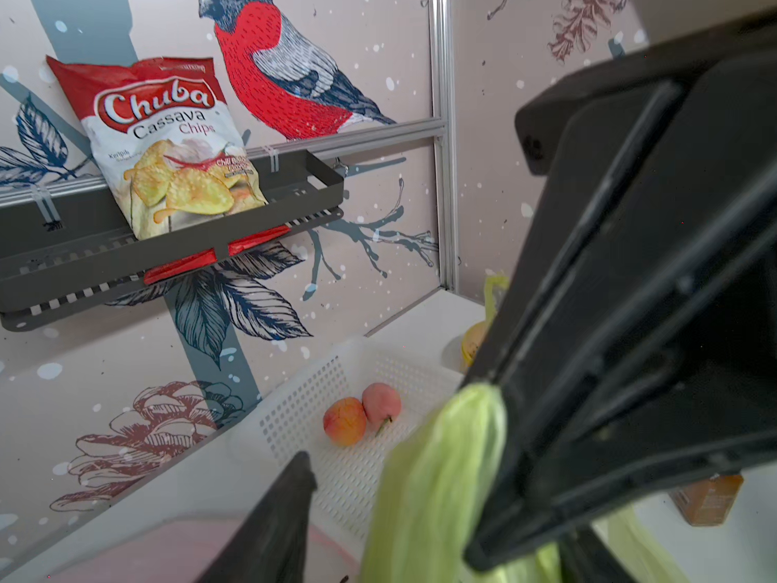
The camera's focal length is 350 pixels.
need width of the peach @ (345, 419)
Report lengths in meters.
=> approx. 0.065 m
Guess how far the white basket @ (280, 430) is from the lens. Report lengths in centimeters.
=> approx. 53.2 cm
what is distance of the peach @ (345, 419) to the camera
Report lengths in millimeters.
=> approx. 538 mm
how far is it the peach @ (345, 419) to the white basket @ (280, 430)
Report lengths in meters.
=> approx. 0.099 m
